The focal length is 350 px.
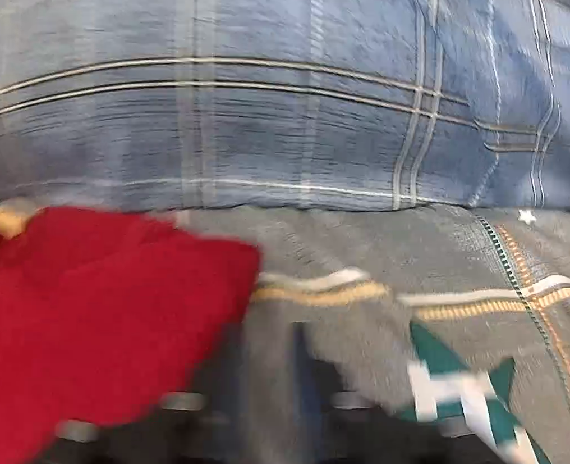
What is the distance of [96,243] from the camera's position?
0.612 feet

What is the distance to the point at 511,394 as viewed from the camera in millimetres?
130

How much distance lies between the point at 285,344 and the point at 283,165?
16.0cm

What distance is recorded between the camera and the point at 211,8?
0.212 m

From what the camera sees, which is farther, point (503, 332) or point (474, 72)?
point (474, 72)

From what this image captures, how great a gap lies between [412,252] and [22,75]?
1.112ft

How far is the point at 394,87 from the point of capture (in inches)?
9.62

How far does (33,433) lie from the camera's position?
93mm

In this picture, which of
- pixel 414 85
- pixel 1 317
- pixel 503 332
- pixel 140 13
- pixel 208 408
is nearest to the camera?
pixel 208 408

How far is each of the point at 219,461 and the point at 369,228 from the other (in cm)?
19.9

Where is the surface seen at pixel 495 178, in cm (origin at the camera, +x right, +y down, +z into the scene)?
(20.5, -5.3, 28.8)

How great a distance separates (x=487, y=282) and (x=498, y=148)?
6.45 inches

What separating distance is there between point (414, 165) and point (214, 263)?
198mm

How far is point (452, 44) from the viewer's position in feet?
0.744

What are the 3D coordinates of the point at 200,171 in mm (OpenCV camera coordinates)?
(-69, -51, 275)

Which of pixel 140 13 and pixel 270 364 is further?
pixel 140 13

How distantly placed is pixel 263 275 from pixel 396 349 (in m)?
0.085

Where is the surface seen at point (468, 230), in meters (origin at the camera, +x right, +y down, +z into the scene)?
(0.136, -0.002, 0.230)

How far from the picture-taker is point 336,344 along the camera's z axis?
157mm

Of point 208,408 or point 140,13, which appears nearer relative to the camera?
point 208,408

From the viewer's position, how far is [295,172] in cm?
28.0

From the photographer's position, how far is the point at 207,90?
9.41 inches

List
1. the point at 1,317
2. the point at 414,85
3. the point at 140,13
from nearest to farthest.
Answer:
the point at 1,317 → the point at 140,13 → the point at 414,85
